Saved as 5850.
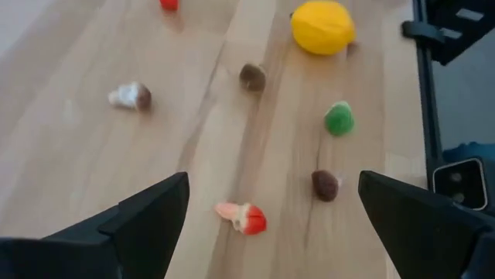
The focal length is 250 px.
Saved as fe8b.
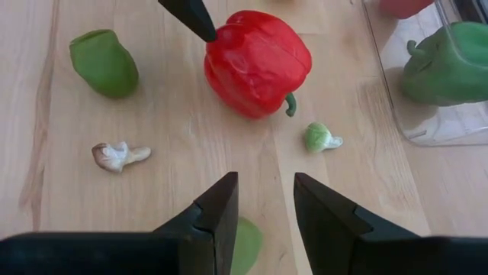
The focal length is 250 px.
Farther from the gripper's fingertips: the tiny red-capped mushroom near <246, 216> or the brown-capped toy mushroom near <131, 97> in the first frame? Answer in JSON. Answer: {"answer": "brown-capped toy mushroom"}
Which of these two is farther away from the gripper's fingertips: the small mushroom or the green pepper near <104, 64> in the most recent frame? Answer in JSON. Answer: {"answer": "green pepper"}
